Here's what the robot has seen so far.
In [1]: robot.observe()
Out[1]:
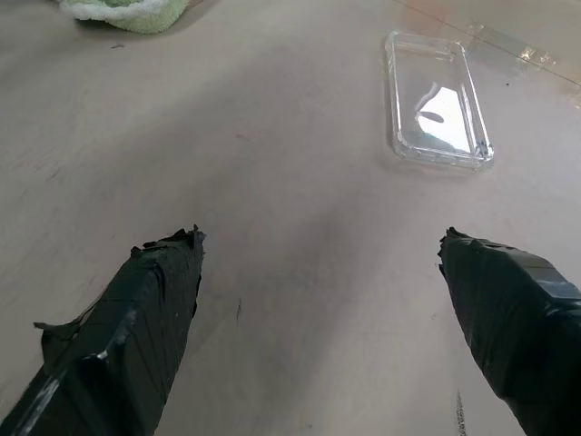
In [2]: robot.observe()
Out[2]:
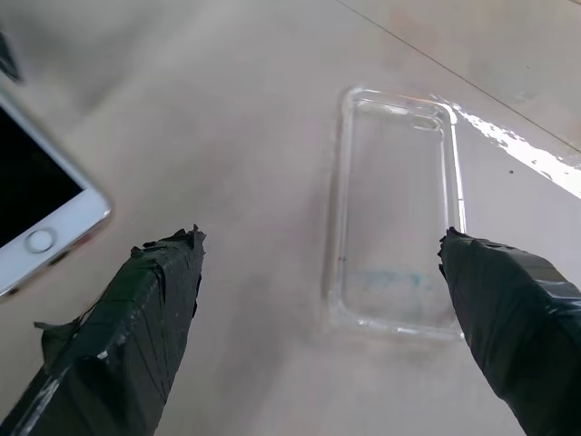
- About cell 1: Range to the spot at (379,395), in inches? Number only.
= 5.3
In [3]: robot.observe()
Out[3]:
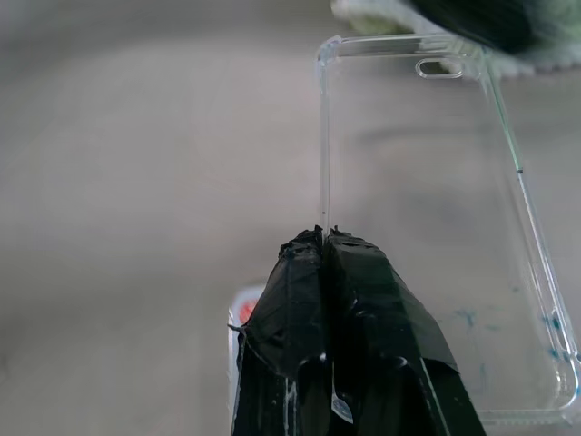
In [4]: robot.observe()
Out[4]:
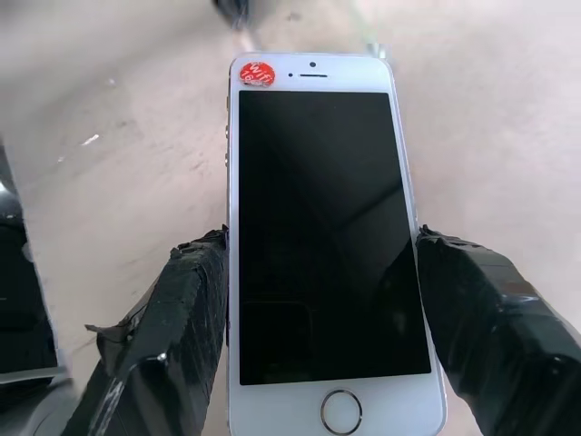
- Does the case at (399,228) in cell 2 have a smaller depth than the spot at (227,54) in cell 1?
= Yes
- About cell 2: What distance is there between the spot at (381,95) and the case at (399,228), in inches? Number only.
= 3.3
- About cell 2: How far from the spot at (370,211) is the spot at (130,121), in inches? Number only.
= 4.9
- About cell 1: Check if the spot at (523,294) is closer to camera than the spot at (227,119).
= Yes
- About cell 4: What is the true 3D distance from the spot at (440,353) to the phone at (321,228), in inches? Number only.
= 1.6
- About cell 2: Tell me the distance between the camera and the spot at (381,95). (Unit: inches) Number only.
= 8.2
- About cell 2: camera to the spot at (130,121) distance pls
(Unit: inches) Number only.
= 6.8
